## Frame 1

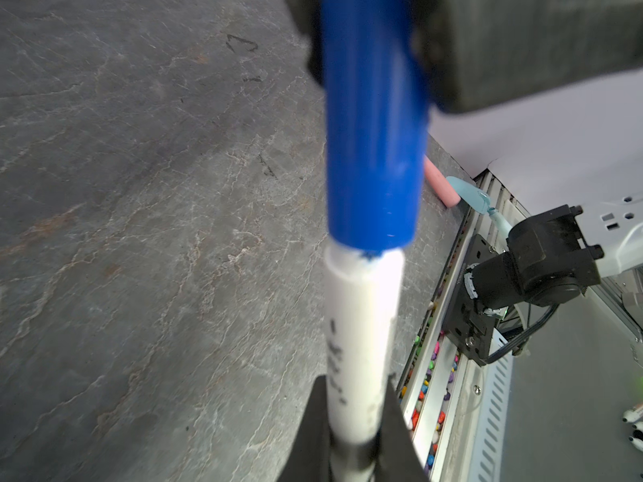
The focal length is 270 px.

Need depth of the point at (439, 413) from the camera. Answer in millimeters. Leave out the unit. 274
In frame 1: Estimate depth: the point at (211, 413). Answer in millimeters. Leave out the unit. 200
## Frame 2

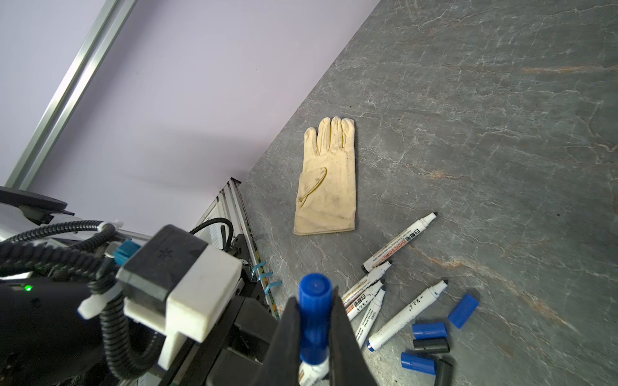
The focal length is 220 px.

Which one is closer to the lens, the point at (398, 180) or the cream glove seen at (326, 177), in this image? point at (398, 180)
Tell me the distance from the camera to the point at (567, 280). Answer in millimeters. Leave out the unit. 199
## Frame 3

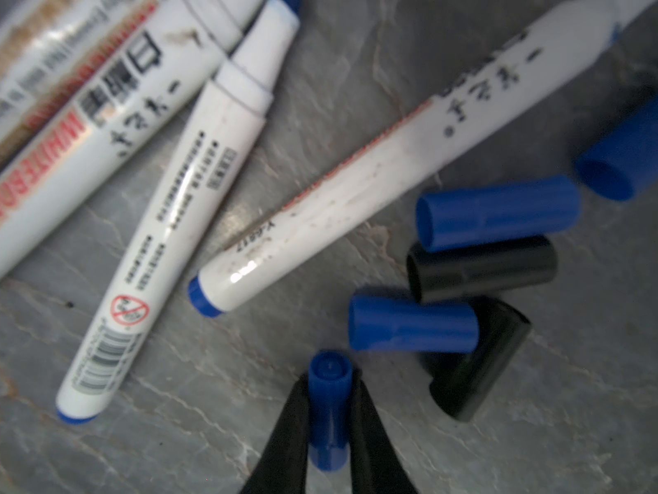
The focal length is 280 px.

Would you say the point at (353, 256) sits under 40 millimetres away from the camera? no
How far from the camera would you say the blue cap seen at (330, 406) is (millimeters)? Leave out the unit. 82
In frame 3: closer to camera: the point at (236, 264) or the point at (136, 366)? point at (236, 264)
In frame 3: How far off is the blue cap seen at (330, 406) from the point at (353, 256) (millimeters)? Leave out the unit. 42
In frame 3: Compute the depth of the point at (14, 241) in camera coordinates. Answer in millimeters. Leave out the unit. 67
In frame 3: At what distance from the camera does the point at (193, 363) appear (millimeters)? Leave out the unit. 93
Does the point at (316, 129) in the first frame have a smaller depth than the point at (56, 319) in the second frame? no
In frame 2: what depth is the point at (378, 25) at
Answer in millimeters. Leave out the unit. 519
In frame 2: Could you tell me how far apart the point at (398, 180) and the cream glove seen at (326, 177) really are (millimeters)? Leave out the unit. 142
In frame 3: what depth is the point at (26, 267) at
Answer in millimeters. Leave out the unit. 81
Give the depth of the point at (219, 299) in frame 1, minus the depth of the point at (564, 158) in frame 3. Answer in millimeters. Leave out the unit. 163
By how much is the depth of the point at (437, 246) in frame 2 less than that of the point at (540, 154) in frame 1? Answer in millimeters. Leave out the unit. 227
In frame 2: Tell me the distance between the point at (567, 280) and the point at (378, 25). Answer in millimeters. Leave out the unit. 550
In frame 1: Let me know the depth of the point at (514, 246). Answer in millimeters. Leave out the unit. 296
